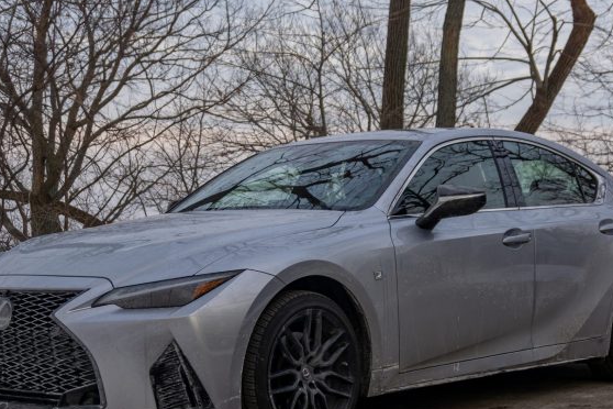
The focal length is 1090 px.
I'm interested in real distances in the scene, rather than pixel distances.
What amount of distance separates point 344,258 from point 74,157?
36.9 ft

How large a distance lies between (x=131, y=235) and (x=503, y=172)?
2356 millimetres

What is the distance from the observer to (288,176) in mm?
6012

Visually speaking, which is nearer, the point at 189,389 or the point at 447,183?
the point at 189,389

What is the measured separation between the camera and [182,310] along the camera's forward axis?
4459 mm

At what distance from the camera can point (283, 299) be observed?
187 inches

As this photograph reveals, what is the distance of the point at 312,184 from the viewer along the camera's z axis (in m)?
5.79

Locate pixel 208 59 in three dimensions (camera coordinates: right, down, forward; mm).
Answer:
(-1429, -2097, 15906)

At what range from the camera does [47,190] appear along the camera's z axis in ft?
51.3

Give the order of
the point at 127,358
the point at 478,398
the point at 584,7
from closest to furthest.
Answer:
the point at 127,358, the point at 478,398, the point at 584,7

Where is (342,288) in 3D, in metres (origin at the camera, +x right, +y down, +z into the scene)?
(0.17, 0.39, 5.09)

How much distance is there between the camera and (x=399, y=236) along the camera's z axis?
17.6ft

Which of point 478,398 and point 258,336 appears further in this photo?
point 478,398

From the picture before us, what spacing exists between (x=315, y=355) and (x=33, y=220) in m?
11.3

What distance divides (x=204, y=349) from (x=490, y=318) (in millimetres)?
1962

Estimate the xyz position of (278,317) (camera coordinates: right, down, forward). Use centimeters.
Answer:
(-12, 49, 469)

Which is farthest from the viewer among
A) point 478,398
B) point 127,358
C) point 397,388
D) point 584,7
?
point 584,7

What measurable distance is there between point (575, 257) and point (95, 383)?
10.4 ft

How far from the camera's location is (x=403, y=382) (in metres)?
5.36

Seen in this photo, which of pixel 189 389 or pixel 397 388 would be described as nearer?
pixel 189 389

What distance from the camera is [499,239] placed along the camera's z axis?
19.5 feet

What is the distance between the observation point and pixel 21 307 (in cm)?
473

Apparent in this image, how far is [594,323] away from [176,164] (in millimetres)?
10218
